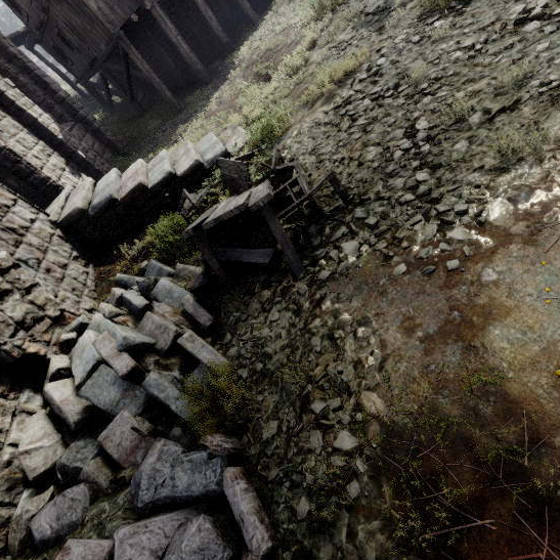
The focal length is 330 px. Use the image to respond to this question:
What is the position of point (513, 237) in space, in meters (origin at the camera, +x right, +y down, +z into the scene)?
(2.24, -0.42, 3.04)

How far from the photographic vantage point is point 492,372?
257cm

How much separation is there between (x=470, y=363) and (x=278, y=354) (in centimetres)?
206

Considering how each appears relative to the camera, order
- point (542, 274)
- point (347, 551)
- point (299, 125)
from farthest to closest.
point (299, 125)
point (542, 274)
point (347, 551)

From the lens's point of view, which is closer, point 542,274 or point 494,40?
point 542,274

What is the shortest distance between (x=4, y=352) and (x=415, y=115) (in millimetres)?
6913

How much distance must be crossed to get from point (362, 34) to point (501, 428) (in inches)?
371

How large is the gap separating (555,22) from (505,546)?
617cm

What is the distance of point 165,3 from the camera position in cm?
1726

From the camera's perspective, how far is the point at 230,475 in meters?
3.27

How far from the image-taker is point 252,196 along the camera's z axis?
538cm

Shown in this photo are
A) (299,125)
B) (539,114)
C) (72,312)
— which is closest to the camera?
(539,114)

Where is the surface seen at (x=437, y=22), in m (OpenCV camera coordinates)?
(3.11, -5.08, 6.13)

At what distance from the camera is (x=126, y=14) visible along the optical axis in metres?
14.8

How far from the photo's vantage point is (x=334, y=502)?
2.69 metres

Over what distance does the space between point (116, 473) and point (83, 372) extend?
1.43 m

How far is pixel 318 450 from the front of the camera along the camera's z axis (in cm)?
305

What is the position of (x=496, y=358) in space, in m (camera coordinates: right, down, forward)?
(1.75, 0.63, 2.61)

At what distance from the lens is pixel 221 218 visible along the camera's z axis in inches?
187

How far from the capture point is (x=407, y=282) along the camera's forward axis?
136 inches

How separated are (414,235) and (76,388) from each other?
4957mm

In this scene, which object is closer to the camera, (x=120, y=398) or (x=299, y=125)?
(x=120, y=398)

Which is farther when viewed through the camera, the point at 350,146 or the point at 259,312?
the point at 350,146
